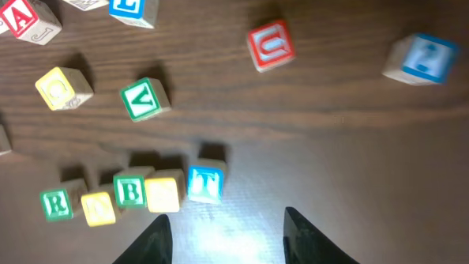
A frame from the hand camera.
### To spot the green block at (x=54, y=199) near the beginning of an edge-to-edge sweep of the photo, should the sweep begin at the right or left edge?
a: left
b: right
a

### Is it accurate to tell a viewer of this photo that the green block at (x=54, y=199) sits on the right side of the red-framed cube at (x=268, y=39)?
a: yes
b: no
b

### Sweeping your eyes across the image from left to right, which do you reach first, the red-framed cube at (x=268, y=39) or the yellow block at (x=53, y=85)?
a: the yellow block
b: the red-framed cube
a

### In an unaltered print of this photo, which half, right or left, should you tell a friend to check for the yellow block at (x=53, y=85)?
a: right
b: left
b

